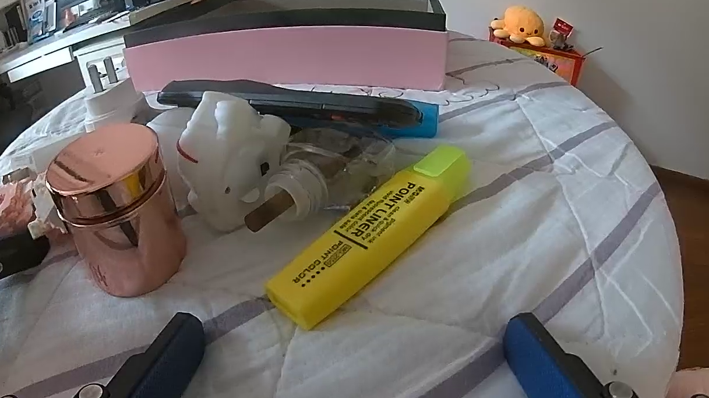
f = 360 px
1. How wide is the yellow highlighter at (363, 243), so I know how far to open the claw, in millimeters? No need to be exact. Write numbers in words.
Twenty-four millimetres
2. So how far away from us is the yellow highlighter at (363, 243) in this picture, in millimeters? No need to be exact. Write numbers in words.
One hundred seventeen millimetres
